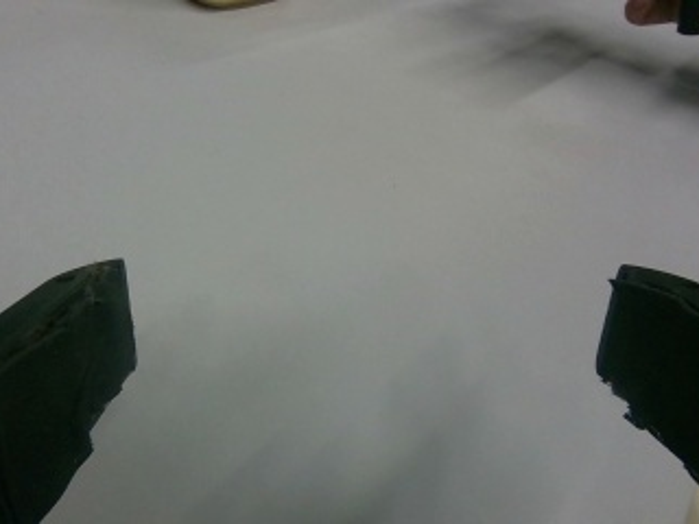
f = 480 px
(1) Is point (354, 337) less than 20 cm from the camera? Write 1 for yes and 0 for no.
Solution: 1
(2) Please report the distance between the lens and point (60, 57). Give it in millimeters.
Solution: Its depth is about 233 mm.
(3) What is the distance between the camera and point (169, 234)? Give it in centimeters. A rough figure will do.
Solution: 18 cm.
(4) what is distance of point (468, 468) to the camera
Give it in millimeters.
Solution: The depth is 144 mm.
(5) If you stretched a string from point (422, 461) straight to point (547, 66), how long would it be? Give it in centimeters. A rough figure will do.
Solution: Straight line: 31 cm.
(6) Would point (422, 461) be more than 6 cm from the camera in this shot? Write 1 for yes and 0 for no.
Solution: 1
